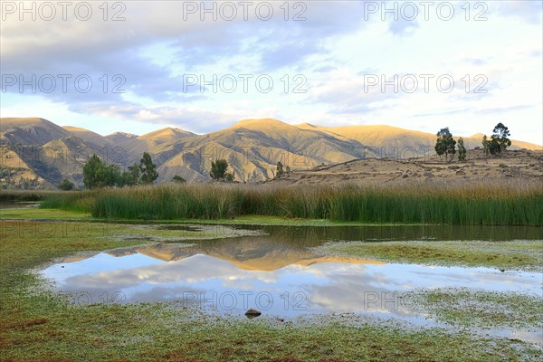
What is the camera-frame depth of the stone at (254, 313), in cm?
568.0
